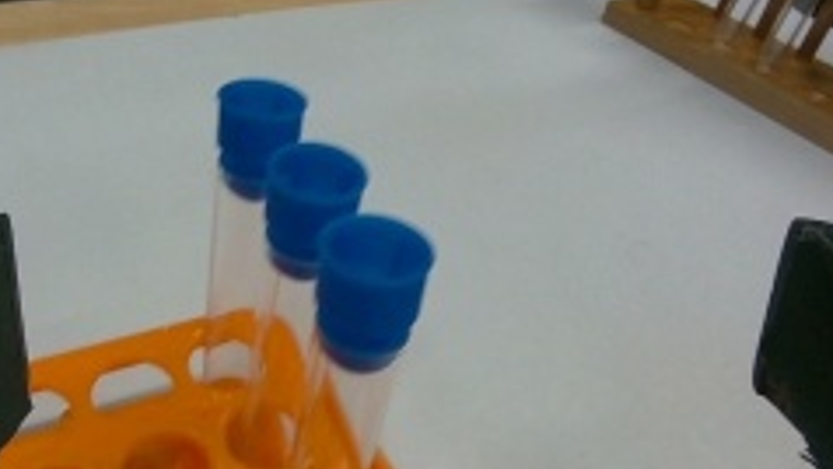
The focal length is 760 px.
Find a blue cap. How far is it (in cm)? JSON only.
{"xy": [376, 257], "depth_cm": 11.1}
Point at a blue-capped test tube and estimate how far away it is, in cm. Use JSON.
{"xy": [316, 173], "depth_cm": 12.7}
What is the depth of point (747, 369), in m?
0.263
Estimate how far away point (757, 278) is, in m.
0.303
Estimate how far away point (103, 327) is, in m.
0.246
